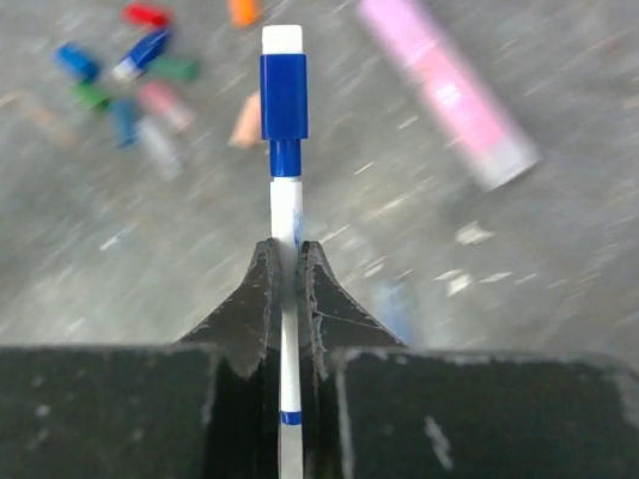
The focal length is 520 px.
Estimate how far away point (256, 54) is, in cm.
30.9
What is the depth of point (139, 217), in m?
0.331
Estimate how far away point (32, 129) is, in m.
0.383
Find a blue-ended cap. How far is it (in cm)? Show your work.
Position in the image: (74, 59)
Endpoints: (60, 47), (96, 79)
Span in pixels = √((96 − 60)² + (79 − 47)²) = 48 px
True span ≈ 3.5 cm
Depth = focal length × true span ÷ span in pixels = 520 × 3.5 ÷ 48 = 37.9 cm
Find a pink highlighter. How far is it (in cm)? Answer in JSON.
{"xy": [497, 149], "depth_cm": 23.4}
